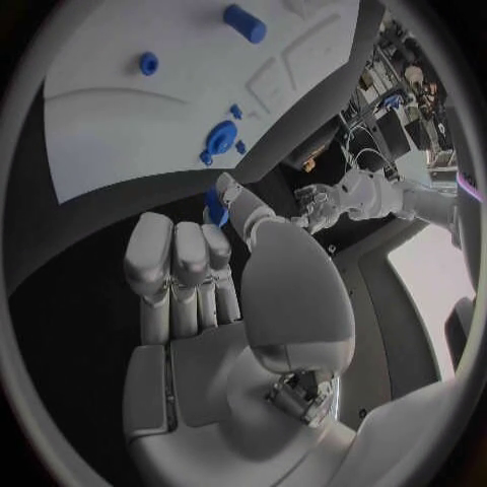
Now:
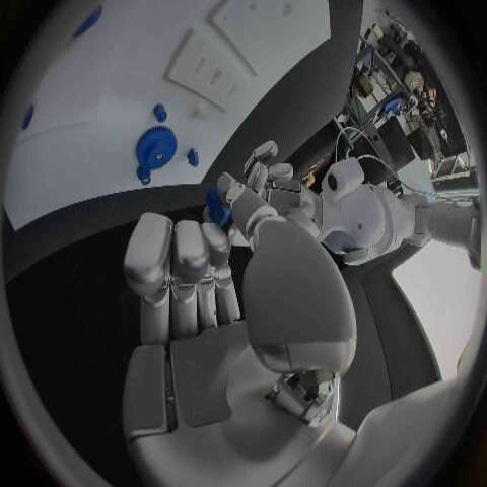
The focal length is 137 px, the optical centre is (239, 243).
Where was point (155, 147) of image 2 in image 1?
[224, 137]
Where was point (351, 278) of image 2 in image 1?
[349, 260]
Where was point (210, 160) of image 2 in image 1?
[247, 150]
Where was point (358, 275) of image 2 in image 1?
[356, 257]
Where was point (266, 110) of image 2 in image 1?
[293, 112]
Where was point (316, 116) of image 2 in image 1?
[325, 114]
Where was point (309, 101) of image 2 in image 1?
[323, 104]
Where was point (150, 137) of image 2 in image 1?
[223, 129]
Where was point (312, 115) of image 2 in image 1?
[323, 113]
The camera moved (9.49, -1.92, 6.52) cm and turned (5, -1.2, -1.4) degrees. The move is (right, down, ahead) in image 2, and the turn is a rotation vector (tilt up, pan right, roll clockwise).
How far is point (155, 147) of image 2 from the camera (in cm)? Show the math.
In image 1: (224, 137)
Lens distortion: too large to triangulate
Depth ≈ 14.2 cm
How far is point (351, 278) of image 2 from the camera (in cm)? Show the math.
In image 1: (349, 260)
Lens distortion: too large to triangulate
Depth ≈ 196.3 cm
